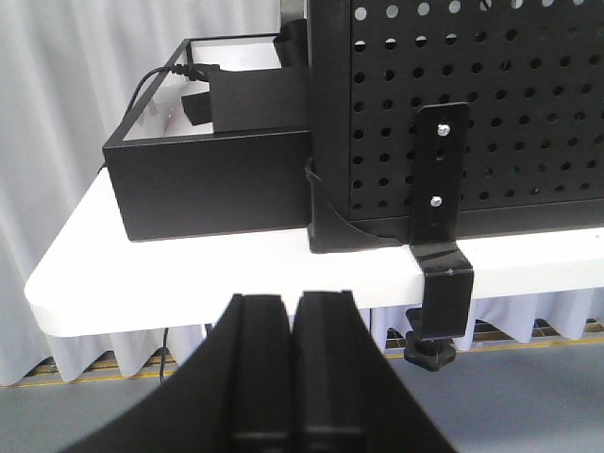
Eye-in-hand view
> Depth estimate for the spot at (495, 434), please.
111.3 centimeters
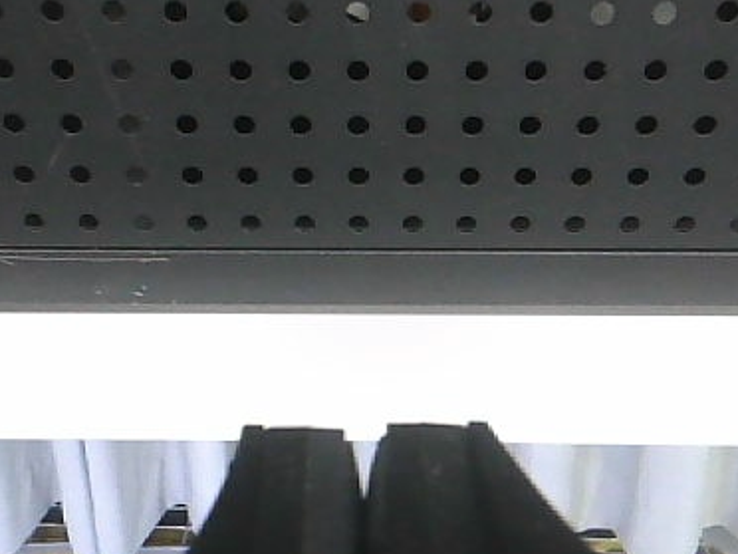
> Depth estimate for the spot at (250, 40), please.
26.2 centimeters
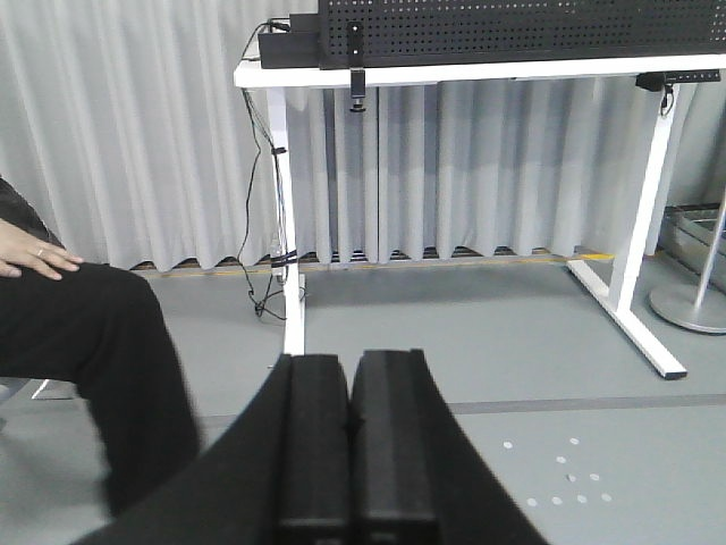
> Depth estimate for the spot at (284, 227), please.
158.6 centimeters
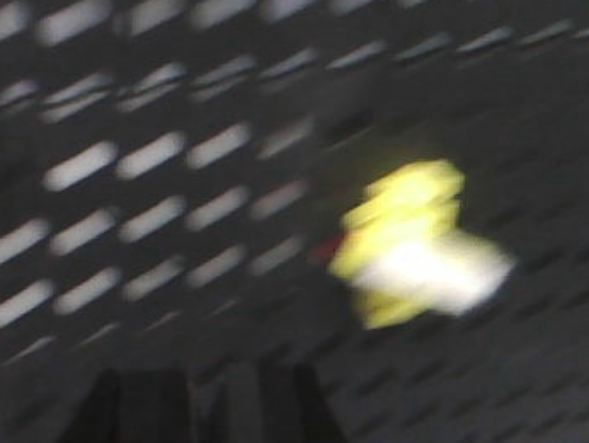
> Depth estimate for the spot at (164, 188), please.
19.8 centimeters
